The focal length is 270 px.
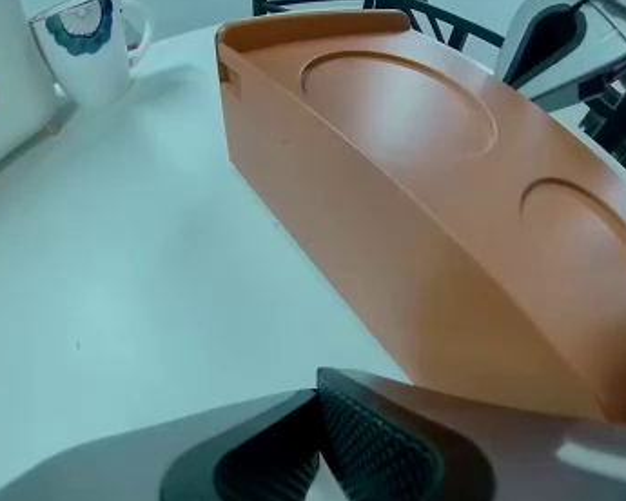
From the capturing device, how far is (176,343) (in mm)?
116

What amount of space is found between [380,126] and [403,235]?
4.0cm

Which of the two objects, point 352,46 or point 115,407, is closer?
point 115,407

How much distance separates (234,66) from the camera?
0.101 m

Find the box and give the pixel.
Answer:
(445,204)

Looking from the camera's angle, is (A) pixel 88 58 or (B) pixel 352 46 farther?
(A) pixel 88 58

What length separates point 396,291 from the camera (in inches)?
3.73

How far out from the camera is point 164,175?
0.162 metres

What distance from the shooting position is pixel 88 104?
18.7cm

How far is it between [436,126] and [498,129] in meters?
0.033

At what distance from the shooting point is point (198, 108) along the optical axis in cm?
20.1

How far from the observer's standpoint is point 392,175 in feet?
0.245

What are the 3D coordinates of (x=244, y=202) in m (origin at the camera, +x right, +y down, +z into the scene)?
(-0.041, -0.028, 0.157)

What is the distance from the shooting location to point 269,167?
127 mm

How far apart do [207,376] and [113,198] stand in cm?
12.6

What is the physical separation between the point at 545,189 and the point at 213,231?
154 mm

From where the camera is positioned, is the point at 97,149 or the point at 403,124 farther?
the point at 97,149

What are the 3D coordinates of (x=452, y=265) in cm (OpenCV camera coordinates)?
(3.8, 0.4, 7.0)
